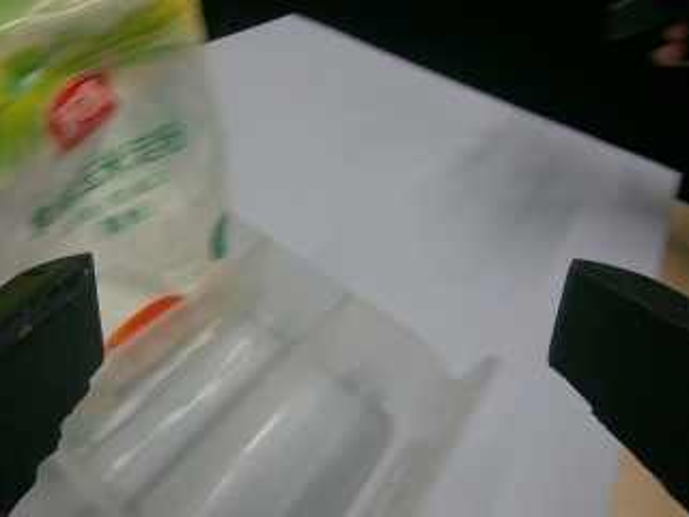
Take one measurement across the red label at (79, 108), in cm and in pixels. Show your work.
Actual size ~ 1.6 cm
Edge pixels: (61, 88), (96, 126)
Size in pixels = sqrt((96 - 61)**2 + (126 - 88)**2) = 52 px
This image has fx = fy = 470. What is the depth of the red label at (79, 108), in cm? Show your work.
Depth = focal length * actual size / size in pixels = 470 * 1.6 / 52 = 14.5 cm
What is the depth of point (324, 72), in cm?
54.2
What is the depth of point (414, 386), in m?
0.264
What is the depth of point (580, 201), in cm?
42.5
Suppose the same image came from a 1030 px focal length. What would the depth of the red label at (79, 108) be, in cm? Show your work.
Depth = focal length * actual size / size in pixels = 1030 * 1.6 / 52 = 31.7 cm
